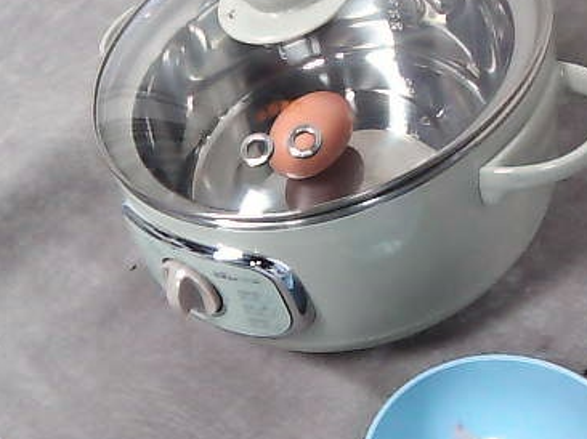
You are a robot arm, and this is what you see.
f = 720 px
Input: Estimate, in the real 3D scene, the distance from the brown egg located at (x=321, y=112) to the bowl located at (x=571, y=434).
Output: Straight line: 215 millimetres.
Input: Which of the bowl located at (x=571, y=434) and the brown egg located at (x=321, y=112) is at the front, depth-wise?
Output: The bowl is closer.
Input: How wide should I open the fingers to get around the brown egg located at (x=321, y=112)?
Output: My estimate is 55 millimetres.
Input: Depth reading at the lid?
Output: It's about 425 millimetres away.
